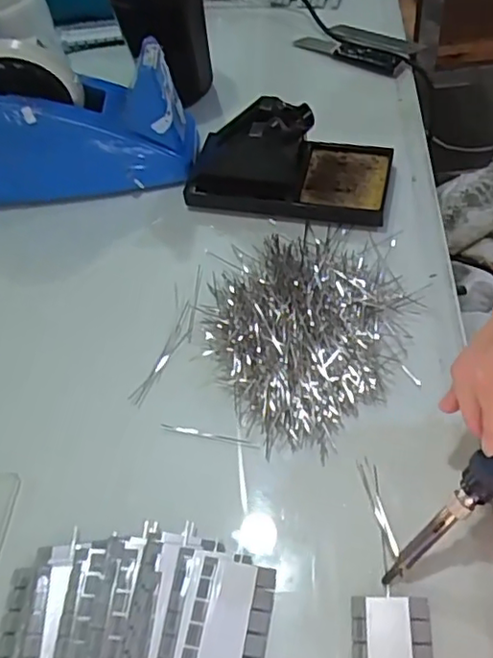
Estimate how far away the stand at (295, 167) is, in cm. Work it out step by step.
Opposite edges: (200, 150), (391, 171)
Real size ≈ 14.9 cm
Size in the image = √((391 − 200)² + (171 − 150)²) = 192 px
Focal length ≈ 620 px
Distance from the camera = focal length × real size ÷ size in the image = 620 × 14.9 ÷ 192 = 48.1 cm
